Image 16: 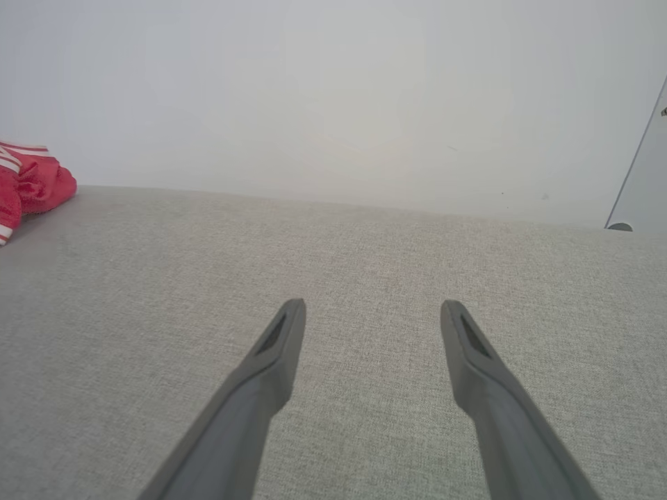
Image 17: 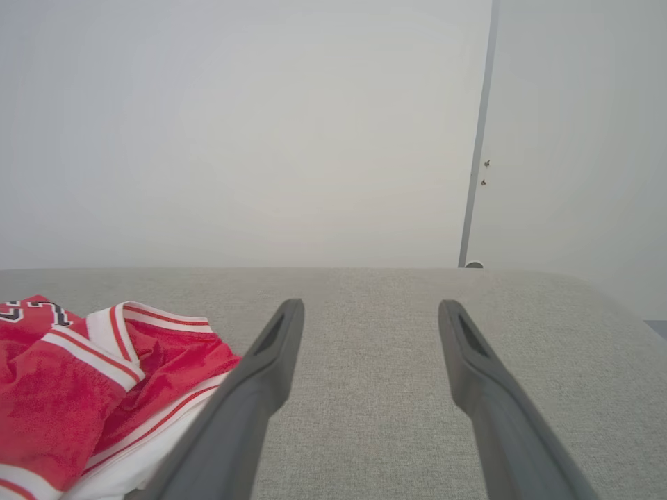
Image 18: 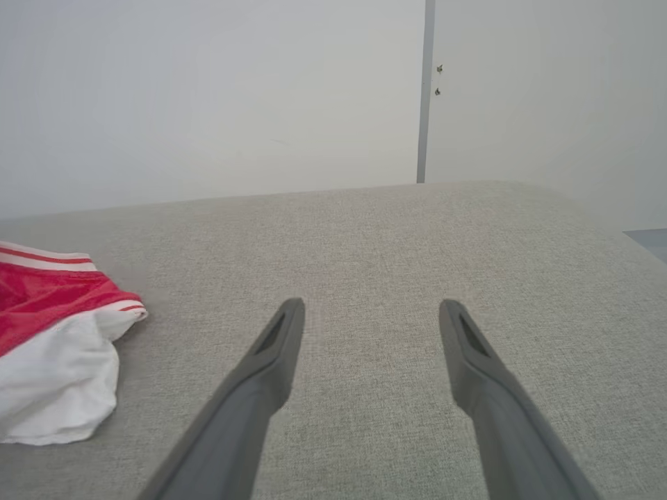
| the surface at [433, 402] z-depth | 0.180 m. |
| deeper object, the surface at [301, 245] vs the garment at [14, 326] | The surface at [301, 245]. |
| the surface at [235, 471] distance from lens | 0.061 m. |
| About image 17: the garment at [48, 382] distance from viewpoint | 0.204 m. |
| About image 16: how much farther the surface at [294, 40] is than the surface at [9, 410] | 0.319 m. |
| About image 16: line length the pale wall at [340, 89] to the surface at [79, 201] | 0.380 m. |
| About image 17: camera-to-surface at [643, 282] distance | 0.727 m. |
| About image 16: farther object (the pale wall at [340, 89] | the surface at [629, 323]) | The pale wall at [340, 89]. |
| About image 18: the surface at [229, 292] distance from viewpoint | 0.267 m. |
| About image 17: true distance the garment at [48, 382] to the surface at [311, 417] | 0.163 m. |
